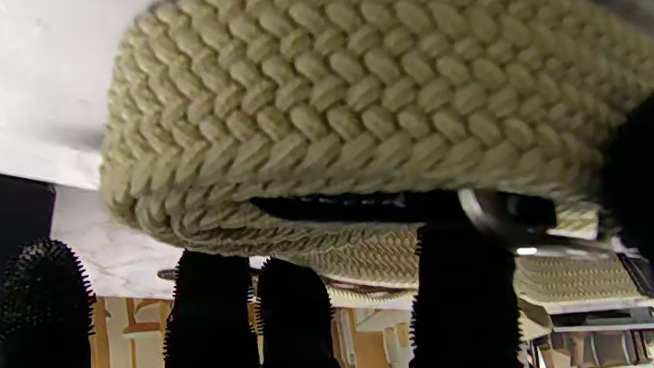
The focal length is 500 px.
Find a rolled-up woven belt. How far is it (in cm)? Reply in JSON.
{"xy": [362, 75], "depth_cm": 6.8}
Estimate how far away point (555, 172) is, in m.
0.071
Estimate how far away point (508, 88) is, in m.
0.069
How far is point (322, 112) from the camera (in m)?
0.068
